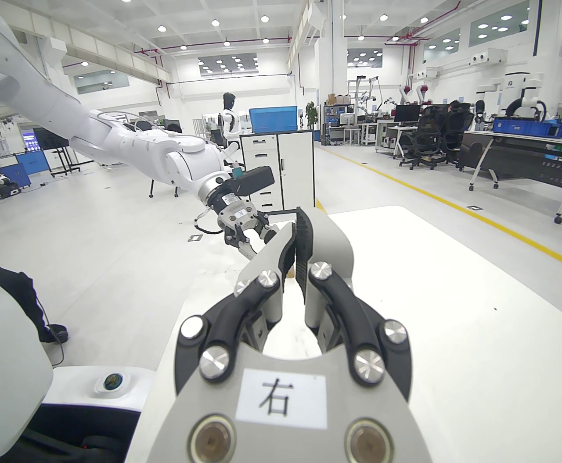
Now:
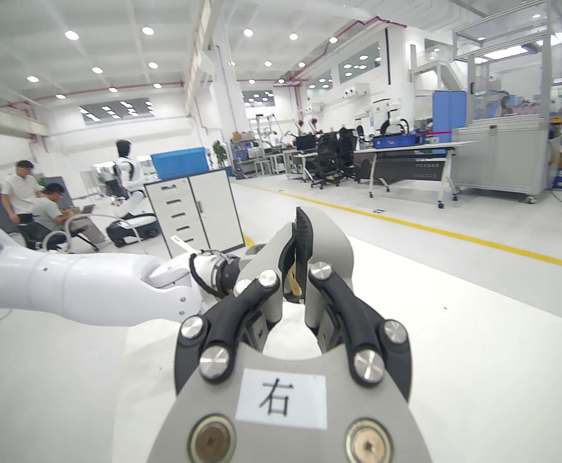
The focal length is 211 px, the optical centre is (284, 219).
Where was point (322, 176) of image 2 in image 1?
[416, 154]
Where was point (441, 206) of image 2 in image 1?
[557, 220]
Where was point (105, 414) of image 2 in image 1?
[177, 306]
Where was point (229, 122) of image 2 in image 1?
[327, 83]
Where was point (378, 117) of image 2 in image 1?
[508, 94]
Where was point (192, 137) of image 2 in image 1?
[288, 96]
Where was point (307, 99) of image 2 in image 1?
[422, 62]
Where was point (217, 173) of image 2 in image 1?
[304, 135]
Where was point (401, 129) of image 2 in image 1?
[535, 115]
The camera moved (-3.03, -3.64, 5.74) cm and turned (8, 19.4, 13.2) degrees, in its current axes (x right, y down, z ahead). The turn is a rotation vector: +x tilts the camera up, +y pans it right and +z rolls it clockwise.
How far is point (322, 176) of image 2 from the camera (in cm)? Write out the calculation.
Match in image 1: (416, 154)
Lens distortion: small
Without the rotation = (416, 154) rotated by (-8, -19.4, -13.2) degrees = (317, 175)
Parallax in x = 317 - 322 = -5 px, too small to triangulate
Depth ≈ 443.1 cm
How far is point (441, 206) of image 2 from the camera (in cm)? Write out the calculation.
Match in image 1: (557, 220)
Lens distortion: too large to triangulate
Depth ≈ 229.7 cm
